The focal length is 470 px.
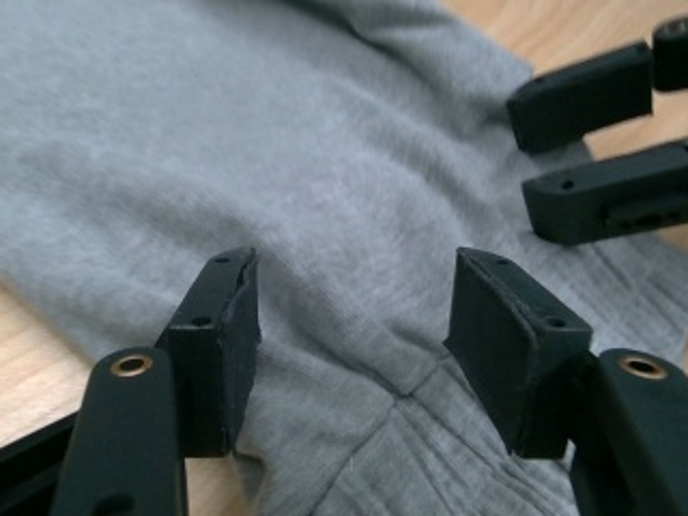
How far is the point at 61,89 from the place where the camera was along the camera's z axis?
16.1 centimetres

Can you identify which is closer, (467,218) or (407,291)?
(407,291)

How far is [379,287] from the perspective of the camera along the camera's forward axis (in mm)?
136

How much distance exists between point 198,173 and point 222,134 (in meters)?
0.024

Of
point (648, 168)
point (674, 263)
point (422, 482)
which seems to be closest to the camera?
point (422, 482)

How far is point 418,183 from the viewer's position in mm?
171

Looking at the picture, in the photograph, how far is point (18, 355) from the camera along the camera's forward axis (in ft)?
0.394

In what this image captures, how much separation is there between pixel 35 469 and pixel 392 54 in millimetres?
195

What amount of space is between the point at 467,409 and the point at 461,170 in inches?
3.65

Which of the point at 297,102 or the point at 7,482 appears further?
the point at 297,102

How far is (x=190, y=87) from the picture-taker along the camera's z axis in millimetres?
179

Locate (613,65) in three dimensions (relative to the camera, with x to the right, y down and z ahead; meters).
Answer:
(0.081, -0.058, 0.145)

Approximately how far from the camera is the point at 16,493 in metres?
0.058

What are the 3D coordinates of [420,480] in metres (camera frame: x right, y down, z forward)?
(0.016, 0.047, 0.099)

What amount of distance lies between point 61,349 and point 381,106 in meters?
0.143

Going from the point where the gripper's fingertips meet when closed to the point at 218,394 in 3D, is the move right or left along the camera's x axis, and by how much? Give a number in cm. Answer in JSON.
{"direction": "left", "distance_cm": 2.0}

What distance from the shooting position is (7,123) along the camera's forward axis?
0.472ft

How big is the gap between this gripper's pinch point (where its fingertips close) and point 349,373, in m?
0.021

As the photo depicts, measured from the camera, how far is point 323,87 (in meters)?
0.195

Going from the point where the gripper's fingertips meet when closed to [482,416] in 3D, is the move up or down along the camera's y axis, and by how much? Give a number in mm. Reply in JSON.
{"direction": "down", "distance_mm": 30}

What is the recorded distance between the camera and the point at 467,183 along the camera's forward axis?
0.565ft

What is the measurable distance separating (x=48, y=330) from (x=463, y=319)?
0.107 metres

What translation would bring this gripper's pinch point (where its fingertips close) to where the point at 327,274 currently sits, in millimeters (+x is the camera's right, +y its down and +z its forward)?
(-6, -3, 17)

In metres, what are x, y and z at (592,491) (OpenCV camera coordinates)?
(0.034, 0.032, 0.066)

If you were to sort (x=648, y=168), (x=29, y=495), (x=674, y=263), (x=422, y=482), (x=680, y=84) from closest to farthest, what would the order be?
1. (x=29, y=495)
2. (x=422, y=482)
3. (x=648, y=168)
4. (x=680, y=84)
5. (x=674, y=263)

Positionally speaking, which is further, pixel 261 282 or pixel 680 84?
pixel 680 84
